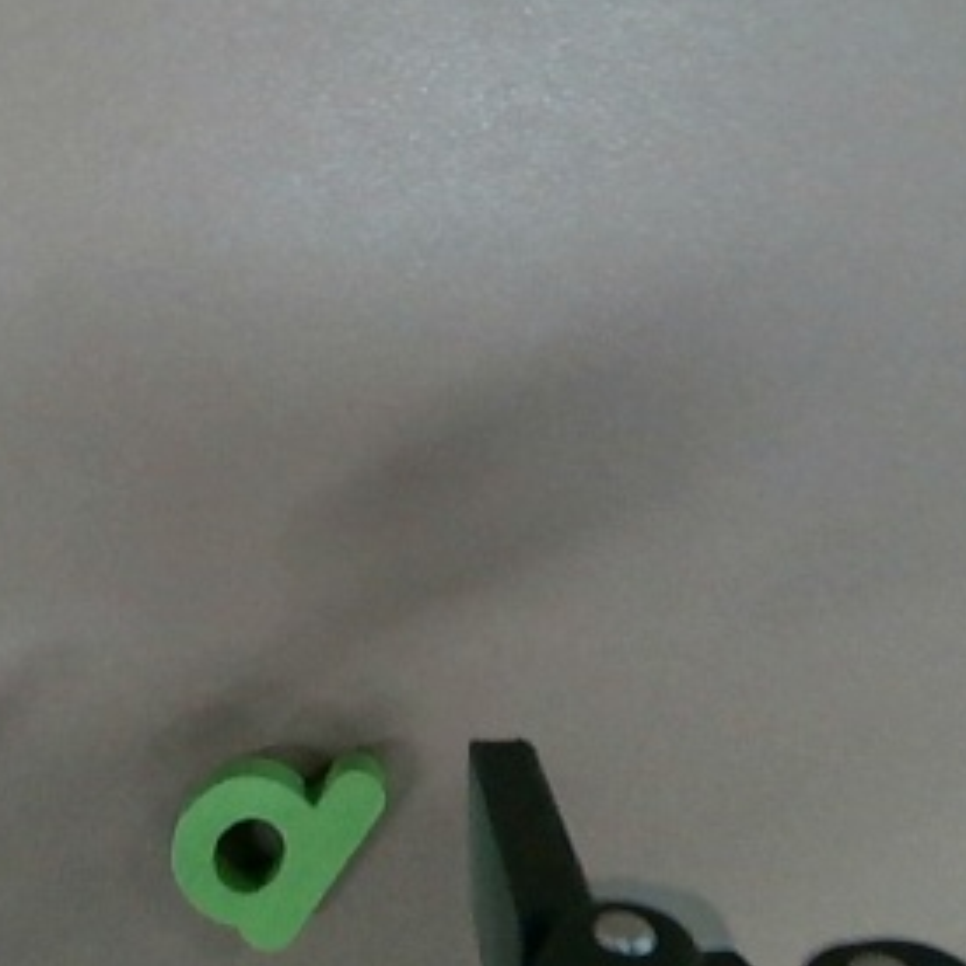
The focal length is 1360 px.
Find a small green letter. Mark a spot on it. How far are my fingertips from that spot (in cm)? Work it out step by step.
Where the fingertips would meet: pixel (204, 796), depth ≈ 16.4 cm
Small green letter: pixel (260, 848), depth ≈ 21.0 cm
Forward = object depth - fingertip depth = 21.0 - 16.4 = 4.6 cm
Right of the fingertips ≈ 0.6 cm
Down from the fingertips ≈ 2.5 cm
Straight-line distance = sqrt(forward^2 + right^2 + down^2) = sqrt(4.6^2 + 0.6^2 + 2.5^2) = 5.3 cm
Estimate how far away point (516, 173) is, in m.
0.206
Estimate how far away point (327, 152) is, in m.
0.207
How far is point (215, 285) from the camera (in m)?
0.209
